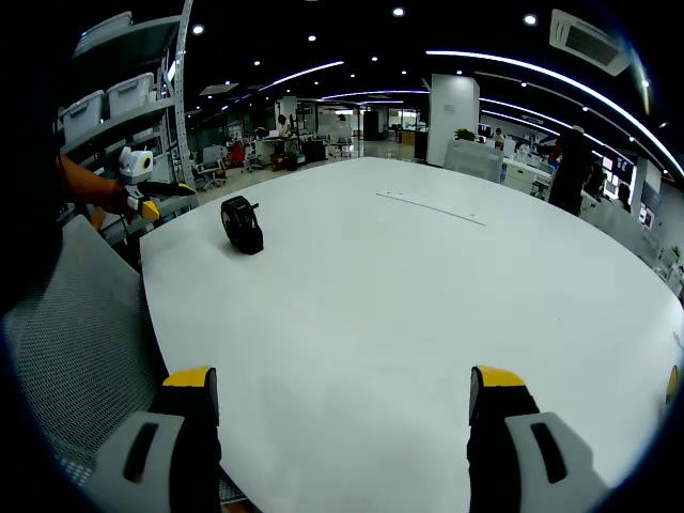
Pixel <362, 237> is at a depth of thirty-eight centimetres.
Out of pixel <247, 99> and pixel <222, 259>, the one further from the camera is pixel <247, 99>.
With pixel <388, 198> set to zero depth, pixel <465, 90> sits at three hundred two centimetres.
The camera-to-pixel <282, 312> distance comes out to twenty-five centimetres.
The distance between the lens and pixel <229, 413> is fourteen centimetres.
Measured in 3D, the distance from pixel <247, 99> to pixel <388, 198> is six hundred sixty-seven centimetres.
